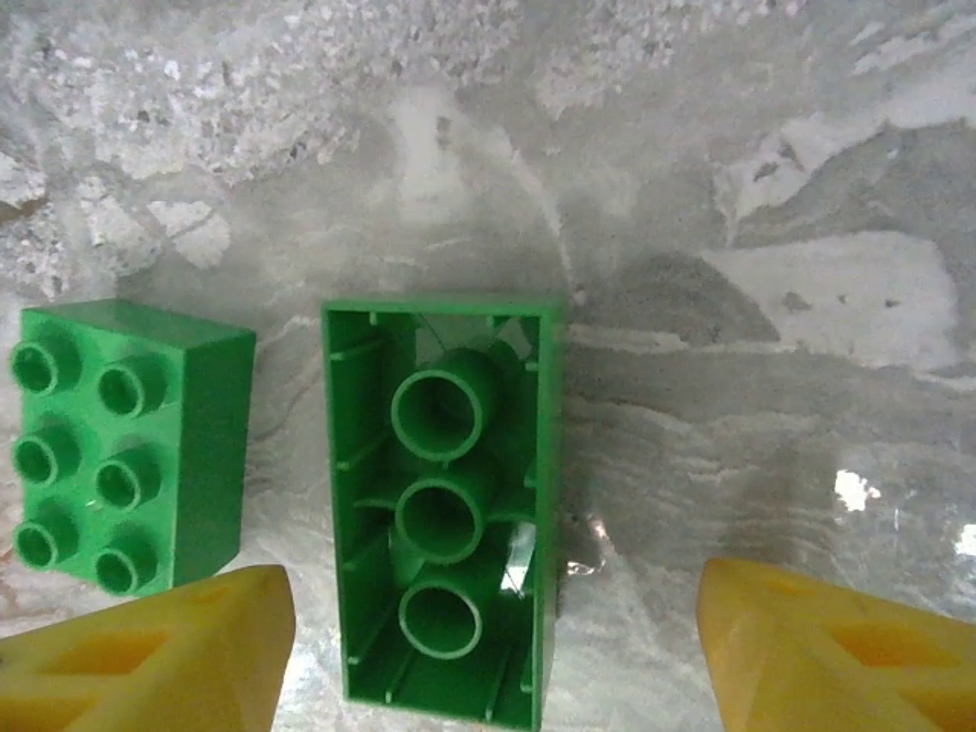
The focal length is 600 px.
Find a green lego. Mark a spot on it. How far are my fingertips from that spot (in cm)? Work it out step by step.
Where the fingertips would meet: pixel (496, 592), depth ≈ 9.3 cm
Green lego: pixel (130, 449), depth ≈ 9.8 cm
Forward = object depth − fingertip depth = 9.8 − 9.3 = 0.5 cm
Right of the fingertips ≈ -6.0 cm
Down from the fingertips ≈ -2.2 cm
Straight-line distance = √(forward² + right² + down²) = √(0.5² + (-6.0)² + (-2.2)²) = 6.4 cm
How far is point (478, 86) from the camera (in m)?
0.093
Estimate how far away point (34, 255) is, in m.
0.118
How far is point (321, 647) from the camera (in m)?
0.122
